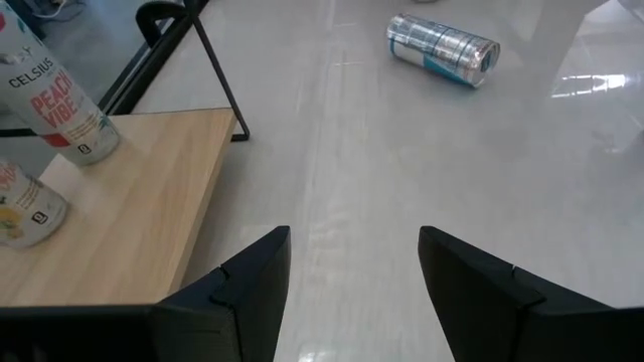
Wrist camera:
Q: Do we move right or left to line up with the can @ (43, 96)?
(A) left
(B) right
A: (A)
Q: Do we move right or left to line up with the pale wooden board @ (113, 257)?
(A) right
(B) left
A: (B)
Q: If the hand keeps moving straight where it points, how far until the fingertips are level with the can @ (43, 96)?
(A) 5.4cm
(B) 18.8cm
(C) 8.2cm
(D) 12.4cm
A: (B)
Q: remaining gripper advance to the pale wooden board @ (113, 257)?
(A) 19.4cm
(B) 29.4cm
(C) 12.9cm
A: (C)
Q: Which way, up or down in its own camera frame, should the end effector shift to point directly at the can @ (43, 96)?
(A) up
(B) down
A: (A)
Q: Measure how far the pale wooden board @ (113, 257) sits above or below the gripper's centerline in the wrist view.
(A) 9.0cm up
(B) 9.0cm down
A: (B)
